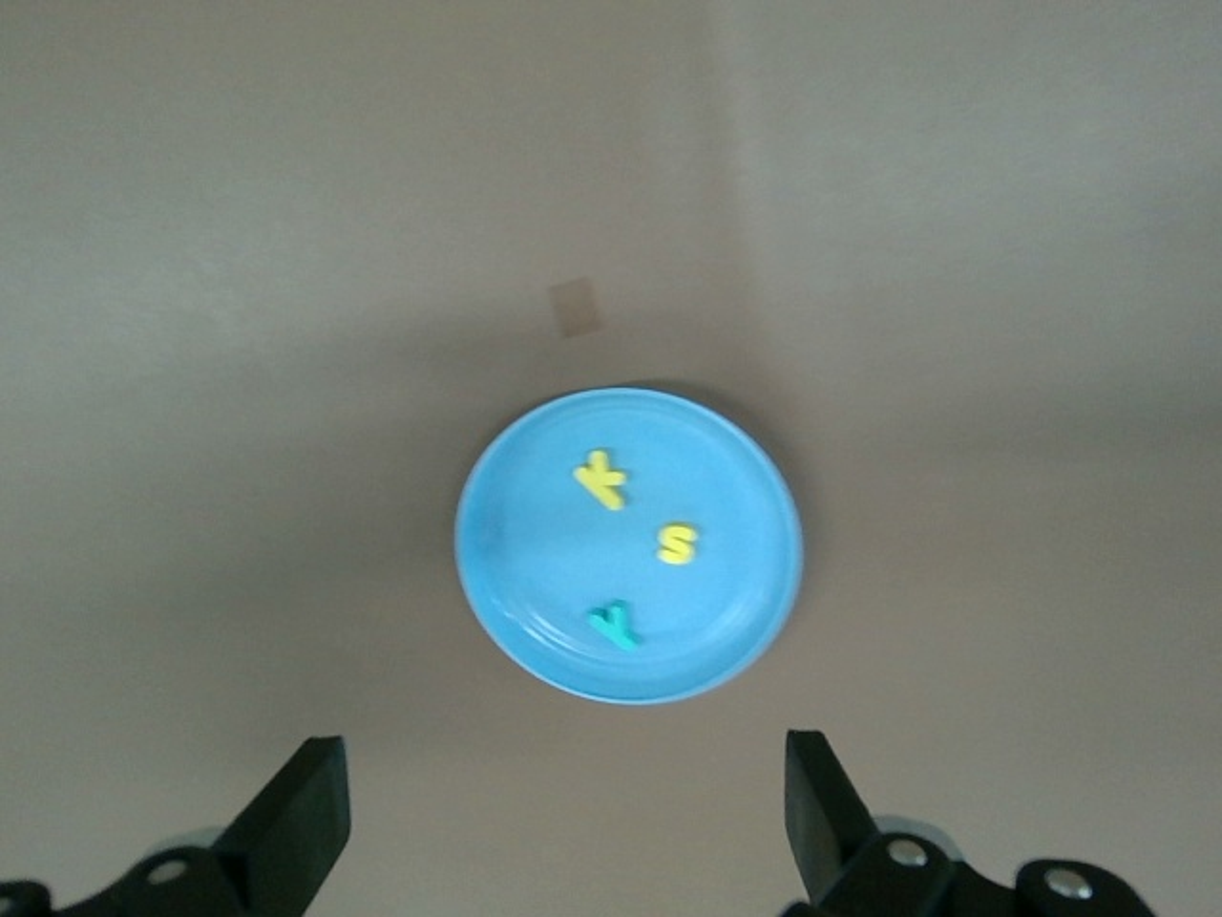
Q1. What does the blue plate measure across, in millimetres? Just the number.
A1. 197

